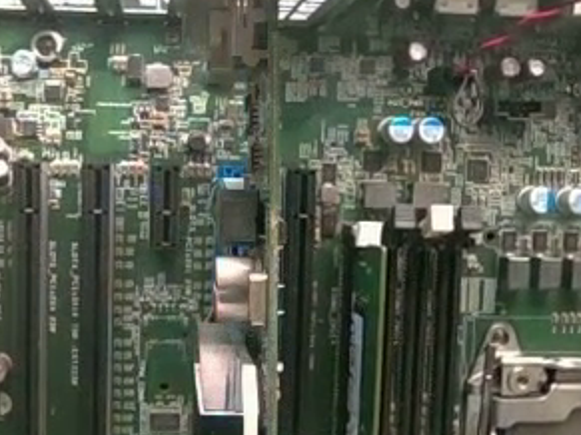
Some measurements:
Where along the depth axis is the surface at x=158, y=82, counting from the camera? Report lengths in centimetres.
24 centimetres

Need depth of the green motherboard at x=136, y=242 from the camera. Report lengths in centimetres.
24 centimetres

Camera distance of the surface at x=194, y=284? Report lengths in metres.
0.24 metres

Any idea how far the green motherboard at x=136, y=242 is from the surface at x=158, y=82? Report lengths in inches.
2 inches

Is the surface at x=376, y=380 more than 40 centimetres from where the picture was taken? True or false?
false

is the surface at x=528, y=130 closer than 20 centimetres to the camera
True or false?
false

